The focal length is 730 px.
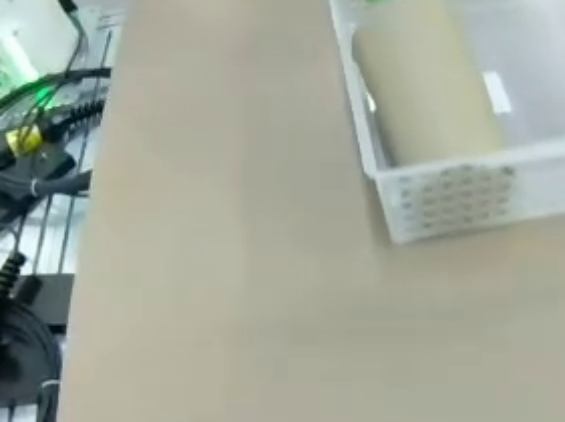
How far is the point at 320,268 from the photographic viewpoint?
45.5 centimetres

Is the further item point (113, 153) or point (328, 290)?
point (113, 153)

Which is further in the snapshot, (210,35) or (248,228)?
(210,35)

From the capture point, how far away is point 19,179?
0.773 m

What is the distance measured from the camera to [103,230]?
0.518 metres

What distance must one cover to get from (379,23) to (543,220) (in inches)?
6.71

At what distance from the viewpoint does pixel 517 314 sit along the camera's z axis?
40.1 cm

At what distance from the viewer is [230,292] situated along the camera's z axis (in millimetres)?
457

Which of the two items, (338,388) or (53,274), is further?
(53,274)

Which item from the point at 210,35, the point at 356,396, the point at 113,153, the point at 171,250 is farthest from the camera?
the point at 210,35

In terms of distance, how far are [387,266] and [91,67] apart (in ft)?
1.969

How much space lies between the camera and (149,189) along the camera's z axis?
1.757ft

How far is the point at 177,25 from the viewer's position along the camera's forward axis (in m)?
0.690

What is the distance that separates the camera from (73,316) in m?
0.469

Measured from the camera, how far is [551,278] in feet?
1.355

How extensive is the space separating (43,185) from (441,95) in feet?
1.584

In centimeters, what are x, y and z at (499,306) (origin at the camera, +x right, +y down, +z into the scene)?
(12.6, 5.5, 40.8)

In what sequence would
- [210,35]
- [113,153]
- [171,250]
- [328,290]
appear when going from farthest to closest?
1. [210,35]
2. [113,153]
3. [171,250]
4. [328,290]

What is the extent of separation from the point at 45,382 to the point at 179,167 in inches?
8.88

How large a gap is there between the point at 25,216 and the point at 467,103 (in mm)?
517

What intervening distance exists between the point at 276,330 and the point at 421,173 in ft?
0.412

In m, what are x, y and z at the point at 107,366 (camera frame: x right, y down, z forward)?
(-0.109, 0.095, 0.436)

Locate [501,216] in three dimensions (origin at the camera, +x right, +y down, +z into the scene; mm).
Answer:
(136, 3, 441)
